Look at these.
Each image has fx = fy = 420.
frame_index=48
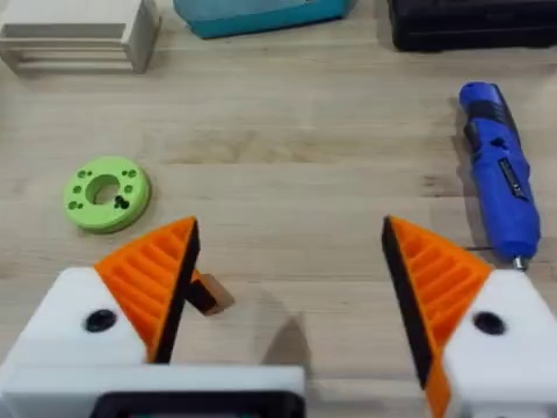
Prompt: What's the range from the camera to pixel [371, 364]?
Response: 380 millimetres

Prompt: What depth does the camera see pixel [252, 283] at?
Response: 420 millimetres

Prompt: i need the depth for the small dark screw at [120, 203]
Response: 445 millimetres

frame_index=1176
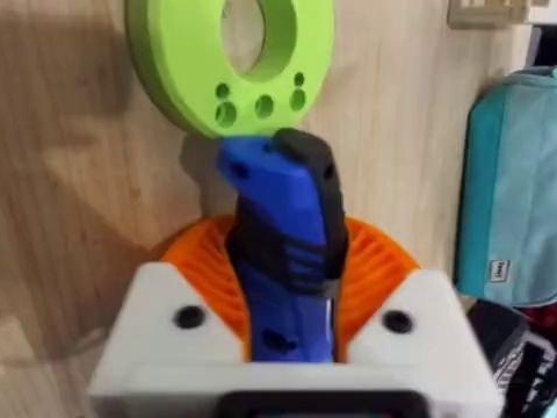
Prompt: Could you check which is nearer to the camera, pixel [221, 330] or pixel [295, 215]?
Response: Pixel [221, 330]

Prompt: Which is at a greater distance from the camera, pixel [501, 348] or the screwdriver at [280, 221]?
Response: Pixel [501, 348]

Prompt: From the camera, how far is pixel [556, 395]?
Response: 1808 millimetres

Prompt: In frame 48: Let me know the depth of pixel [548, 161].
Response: 453 millimetres

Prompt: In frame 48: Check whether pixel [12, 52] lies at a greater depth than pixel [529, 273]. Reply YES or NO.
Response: YES

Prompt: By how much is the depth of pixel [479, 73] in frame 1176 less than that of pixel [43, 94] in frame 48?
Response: 210 millimetres

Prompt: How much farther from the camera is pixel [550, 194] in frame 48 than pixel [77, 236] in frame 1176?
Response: 283 millimetres

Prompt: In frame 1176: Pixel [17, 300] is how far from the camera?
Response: 146 millimetres

